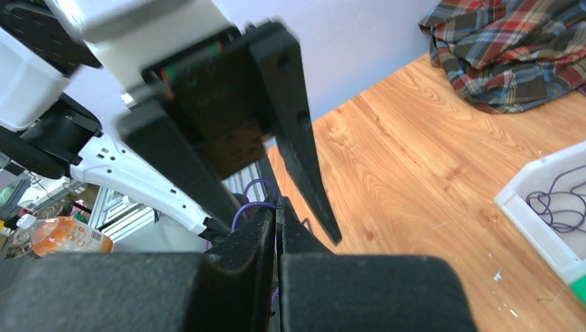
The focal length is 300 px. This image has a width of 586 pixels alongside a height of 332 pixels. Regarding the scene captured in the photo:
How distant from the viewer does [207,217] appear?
44.0cm

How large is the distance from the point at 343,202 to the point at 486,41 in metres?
0.407

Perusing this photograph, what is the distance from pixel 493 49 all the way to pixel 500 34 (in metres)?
0.032

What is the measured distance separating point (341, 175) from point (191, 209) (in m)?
0.293

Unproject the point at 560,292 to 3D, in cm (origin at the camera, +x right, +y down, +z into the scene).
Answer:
(30.4, 14.4, 33.3)

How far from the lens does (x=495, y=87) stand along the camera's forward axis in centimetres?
51.4

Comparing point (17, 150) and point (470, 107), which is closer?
point (17, 150)

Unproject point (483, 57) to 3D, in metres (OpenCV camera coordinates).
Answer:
(0.360, -0.198, 0.547)

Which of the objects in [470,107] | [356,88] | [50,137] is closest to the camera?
[50,137]

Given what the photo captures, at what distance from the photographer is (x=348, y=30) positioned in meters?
0.667

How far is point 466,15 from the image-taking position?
603 mm

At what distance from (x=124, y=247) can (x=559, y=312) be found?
0.849 metres

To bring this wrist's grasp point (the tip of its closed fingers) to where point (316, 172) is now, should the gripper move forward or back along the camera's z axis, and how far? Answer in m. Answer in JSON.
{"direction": "forward", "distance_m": 0.019}

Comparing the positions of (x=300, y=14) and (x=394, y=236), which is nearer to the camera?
(x=394, y=236)

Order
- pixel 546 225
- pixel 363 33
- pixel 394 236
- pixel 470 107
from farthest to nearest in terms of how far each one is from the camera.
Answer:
pixel 363 33
pixel 470 107
pixel 394 236
pixel 546 225

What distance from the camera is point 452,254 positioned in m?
0.406

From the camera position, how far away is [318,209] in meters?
0.175

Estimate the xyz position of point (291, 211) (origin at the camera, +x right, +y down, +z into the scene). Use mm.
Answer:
(1, 19, 119)

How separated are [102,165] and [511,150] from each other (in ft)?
1.975

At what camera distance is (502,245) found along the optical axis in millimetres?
386

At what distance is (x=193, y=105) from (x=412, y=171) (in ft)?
1.508

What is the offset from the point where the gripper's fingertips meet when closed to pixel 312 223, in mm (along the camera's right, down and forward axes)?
(46, 90, 398)

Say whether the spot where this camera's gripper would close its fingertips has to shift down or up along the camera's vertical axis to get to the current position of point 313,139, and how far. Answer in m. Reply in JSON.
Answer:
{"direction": "up", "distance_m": 0.033}

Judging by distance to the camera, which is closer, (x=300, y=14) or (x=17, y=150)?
(x=17, y=150)

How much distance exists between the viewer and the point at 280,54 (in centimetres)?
13.3

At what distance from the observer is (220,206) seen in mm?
157

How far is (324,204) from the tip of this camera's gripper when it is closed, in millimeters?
35
